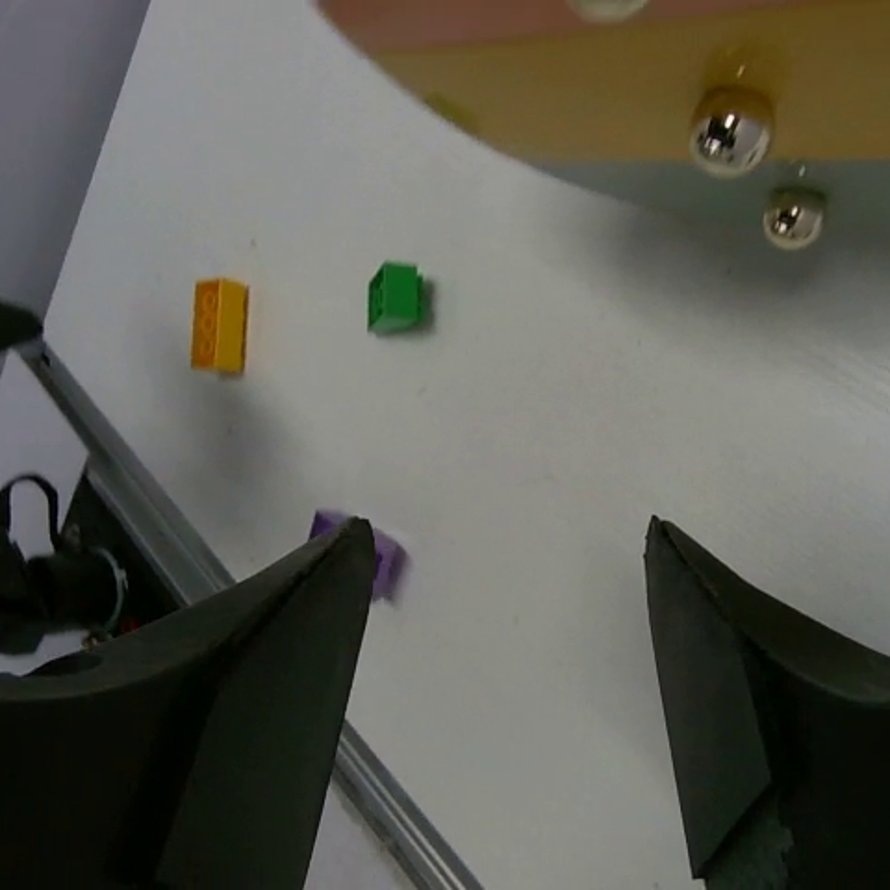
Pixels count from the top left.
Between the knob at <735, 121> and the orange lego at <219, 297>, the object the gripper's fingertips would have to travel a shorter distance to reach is the knob.
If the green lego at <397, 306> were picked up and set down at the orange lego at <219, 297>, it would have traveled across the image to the left.
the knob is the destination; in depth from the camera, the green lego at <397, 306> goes closer
